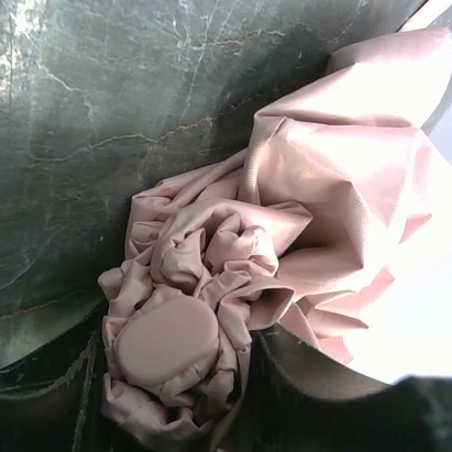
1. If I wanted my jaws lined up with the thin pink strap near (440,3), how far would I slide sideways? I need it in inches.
Roughly 6 inches right for the thin pink strap near (440,3).
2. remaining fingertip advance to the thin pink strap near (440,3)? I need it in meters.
That'd be 0.18 meters.
